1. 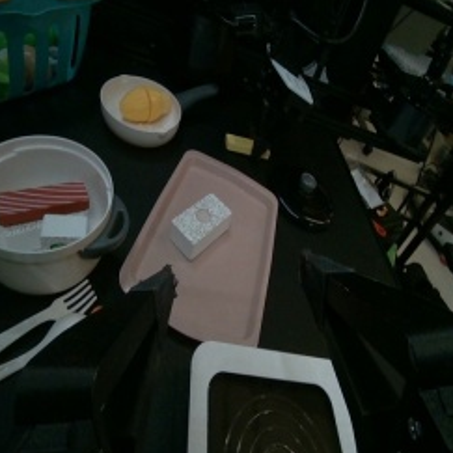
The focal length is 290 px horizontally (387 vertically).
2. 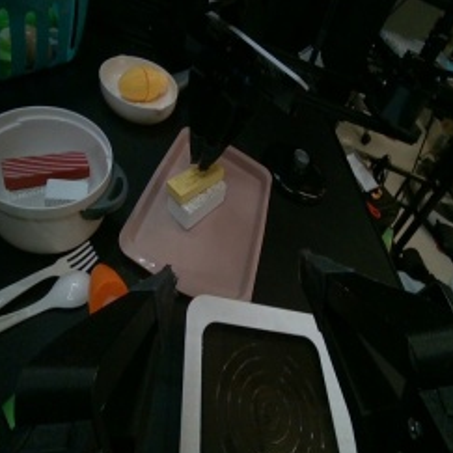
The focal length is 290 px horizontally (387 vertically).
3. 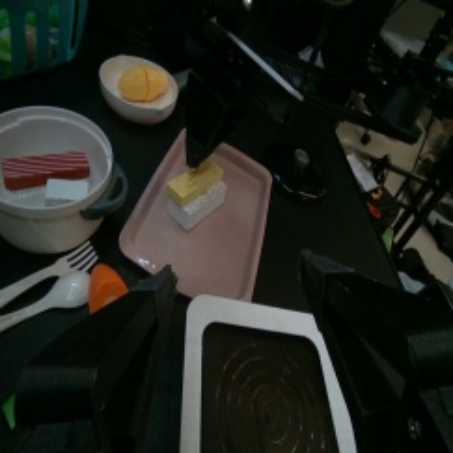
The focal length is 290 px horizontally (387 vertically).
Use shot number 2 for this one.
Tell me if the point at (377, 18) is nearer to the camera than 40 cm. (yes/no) no
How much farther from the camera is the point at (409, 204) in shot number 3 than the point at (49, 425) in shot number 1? 151.2 cm
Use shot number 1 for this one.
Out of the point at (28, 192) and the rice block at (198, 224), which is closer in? the point at (28, 192)
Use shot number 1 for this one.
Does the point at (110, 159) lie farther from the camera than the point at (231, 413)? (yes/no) yes
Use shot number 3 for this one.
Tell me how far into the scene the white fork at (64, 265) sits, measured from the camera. around 26.8 cm
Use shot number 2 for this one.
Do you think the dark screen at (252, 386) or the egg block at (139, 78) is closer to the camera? the dark screen
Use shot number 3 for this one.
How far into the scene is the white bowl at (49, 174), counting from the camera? around 28.1 cm
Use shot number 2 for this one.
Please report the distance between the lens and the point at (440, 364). around 7.1 cm
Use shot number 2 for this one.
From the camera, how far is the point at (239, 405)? around 22.0 cm
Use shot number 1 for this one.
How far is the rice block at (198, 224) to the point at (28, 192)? around 16.2 cm
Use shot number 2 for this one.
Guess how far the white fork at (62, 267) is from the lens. around 26.6 cm
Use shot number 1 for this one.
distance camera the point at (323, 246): around 42.1 cm
